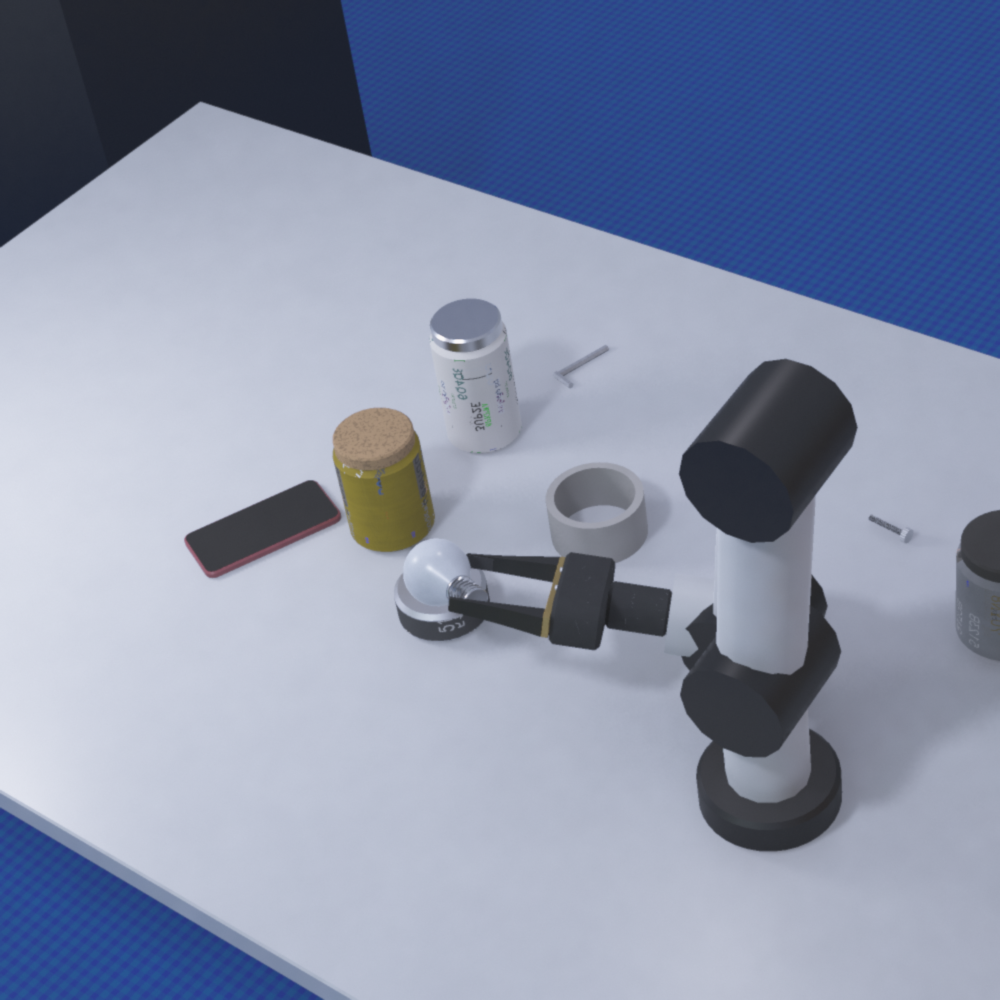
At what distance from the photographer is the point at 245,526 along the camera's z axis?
2.116 meters

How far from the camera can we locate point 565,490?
2.055 meters

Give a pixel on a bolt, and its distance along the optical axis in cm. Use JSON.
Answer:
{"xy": [903, 533], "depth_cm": 198.5}

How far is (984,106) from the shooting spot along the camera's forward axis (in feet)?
12.987

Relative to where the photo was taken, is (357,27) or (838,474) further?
(357,27)

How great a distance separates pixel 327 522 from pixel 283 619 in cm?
12.6

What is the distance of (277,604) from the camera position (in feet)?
6.697

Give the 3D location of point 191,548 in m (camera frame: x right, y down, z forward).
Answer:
(-0.297, 0.047, 2.103)

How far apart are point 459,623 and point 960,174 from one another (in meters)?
2.142

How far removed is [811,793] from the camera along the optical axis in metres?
1.746

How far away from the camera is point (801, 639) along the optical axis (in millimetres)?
1636

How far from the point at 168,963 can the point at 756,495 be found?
1523 mm

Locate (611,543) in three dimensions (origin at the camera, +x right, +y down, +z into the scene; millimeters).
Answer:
(102, 40, 2006)

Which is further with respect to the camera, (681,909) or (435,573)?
(435,573)

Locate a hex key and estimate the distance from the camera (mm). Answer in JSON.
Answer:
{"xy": [578, 364], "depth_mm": 2241}

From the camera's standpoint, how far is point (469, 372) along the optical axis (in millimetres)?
2088

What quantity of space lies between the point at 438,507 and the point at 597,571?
310 mm

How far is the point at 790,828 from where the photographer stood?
5.676 ft

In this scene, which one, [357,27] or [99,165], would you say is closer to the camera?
[99,165]
